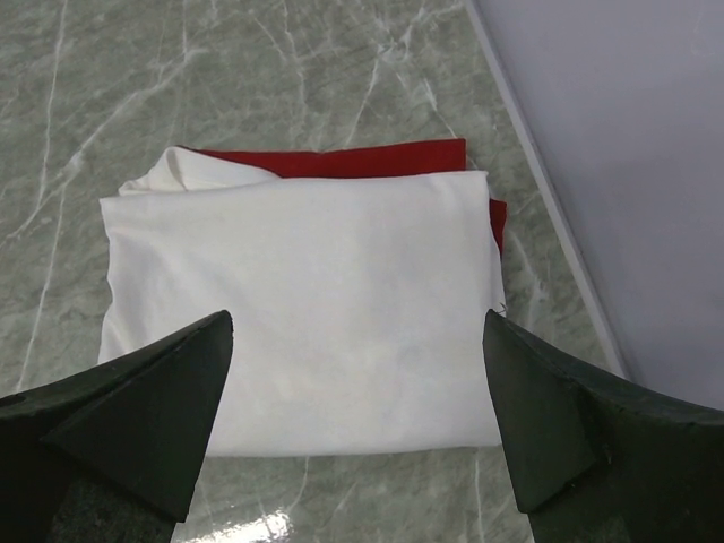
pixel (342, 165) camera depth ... 35.2 cm
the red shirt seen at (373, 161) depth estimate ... 35.4 cm
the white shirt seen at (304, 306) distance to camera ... 28.7 cm
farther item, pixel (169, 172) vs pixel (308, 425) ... pixel (169, 172)
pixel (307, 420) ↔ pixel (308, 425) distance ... 0.4 cm
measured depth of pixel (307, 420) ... 27.2 cm
